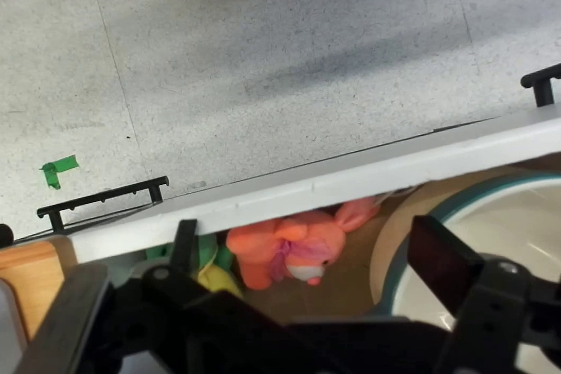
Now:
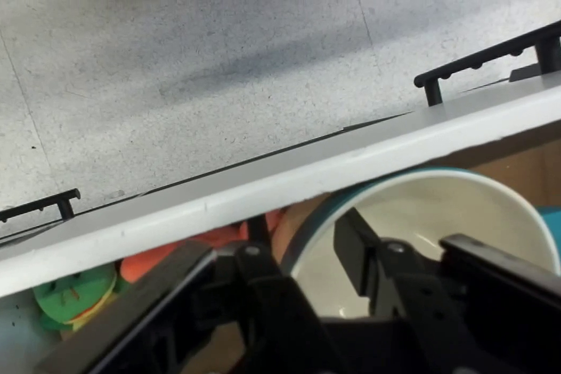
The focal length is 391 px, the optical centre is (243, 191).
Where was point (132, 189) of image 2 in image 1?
[214, 180]
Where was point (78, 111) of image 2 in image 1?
[169, 105]
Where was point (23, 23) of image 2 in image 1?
[127, 23]
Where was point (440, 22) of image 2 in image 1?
[553, 18]
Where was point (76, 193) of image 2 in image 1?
[165, 180]
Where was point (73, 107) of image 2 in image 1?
[165, 101]
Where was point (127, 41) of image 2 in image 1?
[218, 40]
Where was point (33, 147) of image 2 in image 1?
[128, 137]
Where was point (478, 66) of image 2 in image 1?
out of view
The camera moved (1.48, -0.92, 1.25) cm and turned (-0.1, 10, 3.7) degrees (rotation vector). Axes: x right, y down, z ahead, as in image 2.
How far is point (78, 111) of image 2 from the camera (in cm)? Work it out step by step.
Match in image 1: (169, 105)
Lens distortion: small
With the camera's turn undone = (169, 105) rotated by (0.1, -10, -3.7) degrees = (89, 107)
Shift in x = 89 − 78 = 11 px
Pixels from centre = 89 − 243 = -154 px
Depth = (focal length × move right − pixels from centre × move ahead) ÷ shift = (391 × 1.48 − (-154) × 1.25) ÷ 11 = (578.68 − (-192.5)) ÷ 11 = 771.18 ÷ 11 = 70.1 cm
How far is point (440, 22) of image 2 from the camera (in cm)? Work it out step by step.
Match in image 1: (553, 18)
Lens distortion: small
With the camera's turn undone = (553, 18) rotated by (0.1, -10, -3.7) degrees = (445, 20)
Shift in x = 445 − 440 = 5 px, too small to triangulate
Depth ≈ 72.2 cm
